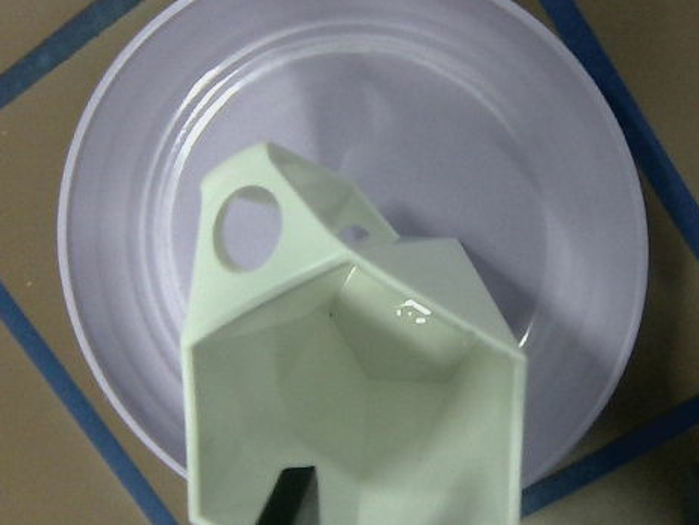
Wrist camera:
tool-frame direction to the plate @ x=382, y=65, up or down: up
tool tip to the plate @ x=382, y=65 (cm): 15
